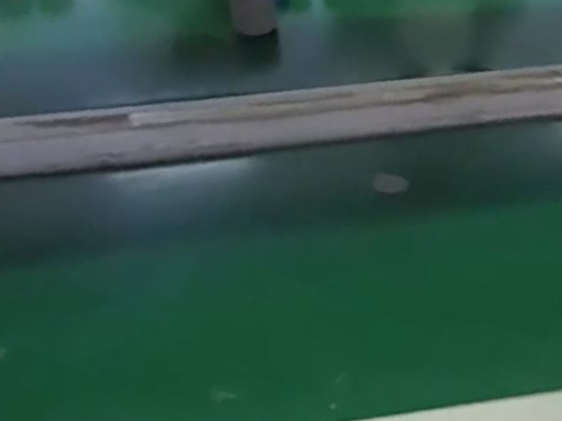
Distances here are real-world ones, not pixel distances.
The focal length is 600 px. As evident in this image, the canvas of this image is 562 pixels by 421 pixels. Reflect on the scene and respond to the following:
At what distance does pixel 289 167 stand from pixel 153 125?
0.182 meters

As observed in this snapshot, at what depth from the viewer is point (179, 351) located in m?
0.745

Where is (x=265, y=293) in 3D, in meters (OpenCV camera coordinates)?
(-0.019, 0.107, 0.769)

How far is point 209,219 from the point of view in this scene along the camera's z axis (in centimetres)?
73.1

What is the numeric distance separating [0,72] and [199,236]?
0.627m

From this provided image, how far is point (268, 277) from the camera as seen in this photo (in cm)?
76.8

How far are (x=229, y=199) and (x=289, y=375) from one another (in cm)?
24.3

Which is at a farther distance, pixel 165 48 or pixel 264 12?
pixel 165 48

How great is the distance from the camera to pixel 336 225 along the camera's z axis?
0.774 meters

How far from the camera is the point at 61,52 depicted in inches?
46.19

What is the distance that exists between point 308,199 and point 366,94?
0.168 meters

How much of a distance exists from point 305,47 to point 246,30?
0.677 ft

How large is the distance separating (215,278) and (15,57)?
2.118 ft

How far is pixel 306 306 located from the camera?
779 mm

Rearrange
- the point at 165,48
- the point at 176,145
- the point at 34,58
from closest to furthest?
the point at 176,145, the point at 34,58, the point at 165,48

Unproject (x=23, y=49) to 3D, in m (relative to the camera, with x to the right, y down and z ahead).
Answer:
(-0.455, -0.285, 1.117)

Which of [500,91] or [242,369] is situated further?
[242,369]

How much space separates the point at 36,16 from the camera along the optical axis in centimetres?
108.1

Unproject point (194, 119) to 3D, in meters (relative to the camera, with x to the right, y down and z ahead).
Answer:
(-0.089, -0.094, 0.638)

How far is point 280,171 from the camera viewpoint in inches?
29.33

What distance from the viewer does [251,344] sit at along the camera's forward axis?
2.522ft

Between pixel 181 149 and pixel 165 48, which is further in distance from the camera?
pixel 165 48

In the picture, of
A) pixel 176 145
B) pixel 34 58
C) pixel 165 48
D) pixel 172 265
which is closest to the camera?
pixel 176 145
